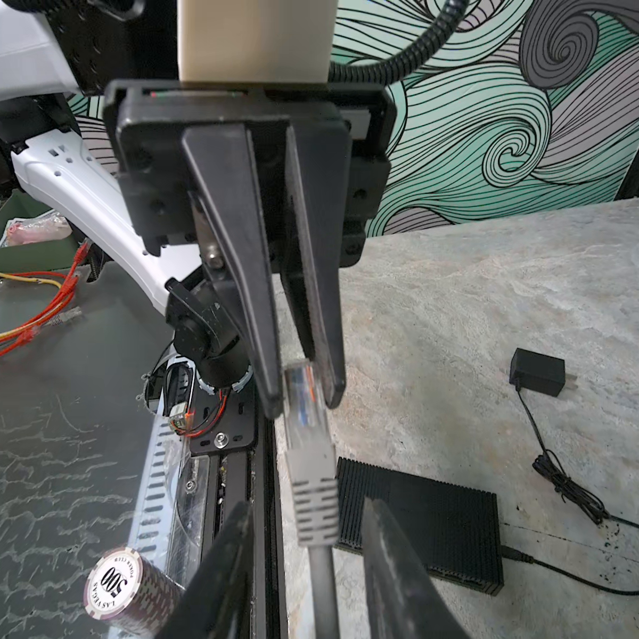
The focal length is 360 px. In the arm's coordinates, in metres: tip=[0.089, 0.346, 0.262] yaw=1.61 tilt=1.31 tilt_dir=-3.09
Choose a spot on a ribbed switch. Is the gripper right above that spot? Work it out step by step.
Ribbed switch: pixel (418, 526)
Going straight down, the gripper lands at: (303, 519)
Offset right in the picture ~ 0.082 m
Offset up in the picture ~ 0.077 m
Picture right, in the arm's axes = (cos(yaw), sin(yaw)) = (cos(1.61), sin(1.61)) = (-0.039, 0.999)
Picture up, in the arm's axes = (-sin(yaw), cos(yaw)) = (-0.999, -0.039)
Move = offset right * picture right + offset up * picture up = 0.082 * (-0.039, 0.999) + 0.077 * (-0.999, -0.039) = (-0.080, 0.079) m
Goal = tip + move = (0.089, 0.346) + (-0.080, 0.079) = (0.009, 0.425) m
Length of the move = sqrt((-0.080)**2 + 0.079**2) = 0.112 m
Lined up (within 0.02 m)? 0.112 >= 0.02, so no
